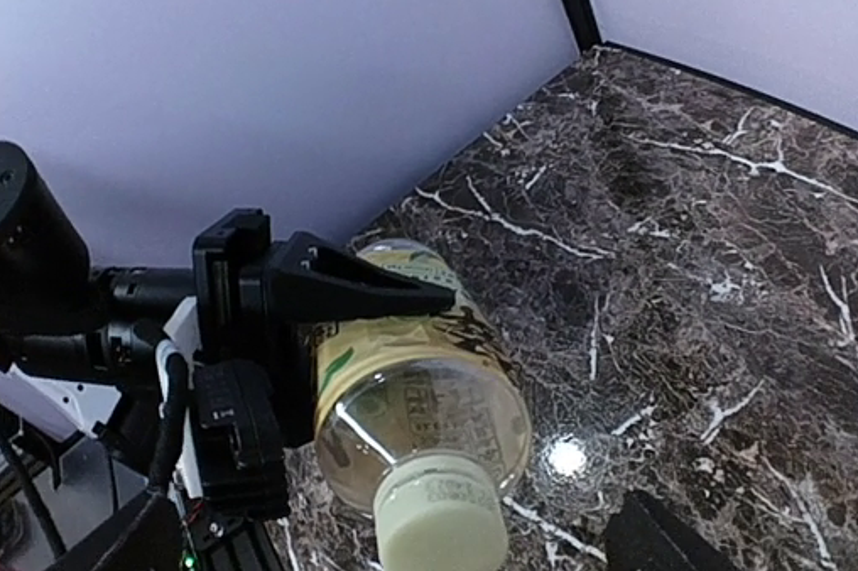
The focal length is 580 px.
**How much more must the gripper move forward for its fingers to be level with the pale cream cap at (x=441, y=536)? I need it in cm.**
1.3

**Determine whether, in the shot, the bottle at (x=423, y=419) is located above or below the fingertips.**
above

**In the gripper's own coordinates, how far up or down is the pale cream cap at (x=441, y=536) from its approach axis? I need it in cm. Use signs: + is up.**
-2.2

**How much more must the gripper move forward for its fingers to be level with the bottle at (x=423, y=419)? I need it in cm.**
5.2

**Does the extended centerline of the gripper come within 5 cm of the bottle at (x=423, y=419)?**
yes

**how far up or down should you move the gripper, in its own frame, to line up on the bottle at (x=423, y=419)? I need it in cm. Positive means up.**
-2.2

